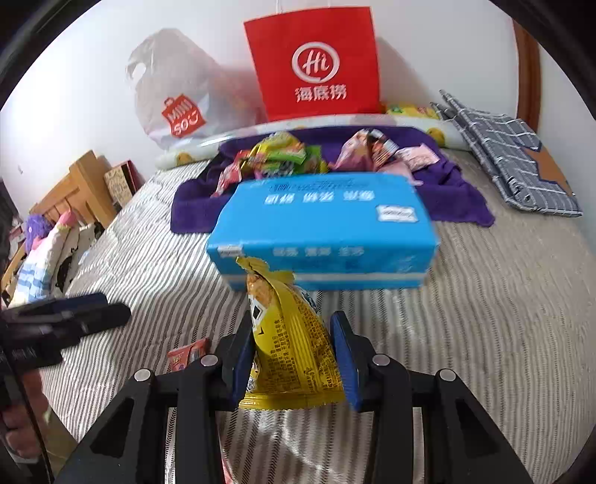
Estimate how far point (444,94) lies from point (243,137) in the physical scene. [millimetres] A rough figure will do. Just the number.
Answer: 407
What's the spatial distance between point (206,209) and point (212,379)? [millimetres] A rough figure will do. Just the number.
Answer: 200
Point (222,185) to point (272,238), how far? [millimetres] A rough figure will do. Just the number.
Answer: 162
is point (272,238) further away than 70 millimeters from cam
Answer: Yes
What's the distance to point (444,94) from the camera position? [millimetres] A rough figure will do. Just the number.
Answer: 286
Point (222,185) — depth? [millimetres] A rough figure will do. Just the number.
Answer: 264
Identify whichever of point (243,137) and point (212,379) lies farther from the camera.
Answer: point (243,137)
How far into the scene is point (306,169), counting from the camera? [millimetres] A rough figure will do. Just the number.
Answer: 205
